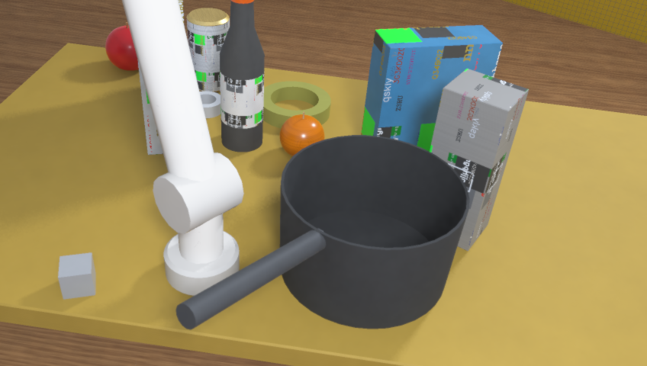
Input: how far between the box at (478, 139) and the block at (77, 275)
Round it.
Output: 45 centimeters
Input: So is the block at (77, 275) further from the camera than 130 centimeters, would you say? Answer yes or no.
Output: no
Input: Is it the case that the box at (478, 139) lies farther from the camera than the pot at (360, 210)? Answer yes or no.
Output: no
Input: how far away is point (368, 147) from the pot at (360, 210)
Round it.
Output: 10 centimeters
